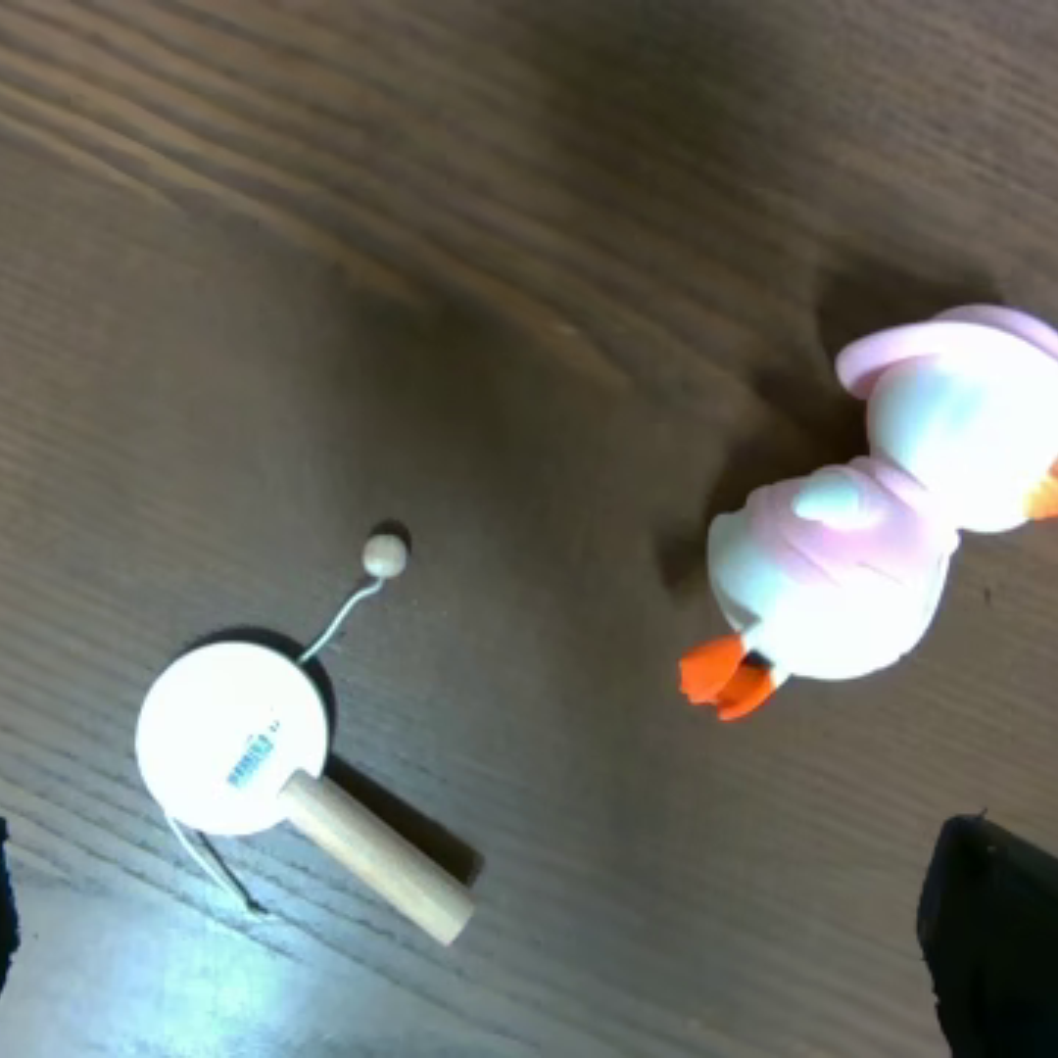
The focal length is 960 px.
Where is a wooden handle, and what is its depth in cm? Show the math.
Pixel: (339, 824)
Endpoints: (289, 784), (464, 924)
Span in pixels = sqrt((464 - 289)^2 + (924 - 784)^2) = 224 px
True span: about 5.8 cm
Depth = focal length * true span / span in pixels = 960 * 5.8 / 224 = 24.9 cm
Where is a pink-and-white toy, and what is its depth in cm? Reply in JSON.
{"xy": [830, 556], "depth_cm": 22.2}
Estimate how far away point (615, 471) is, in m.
0.270
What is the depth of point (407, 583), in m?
0.265
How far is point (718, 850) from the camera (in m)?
0.267
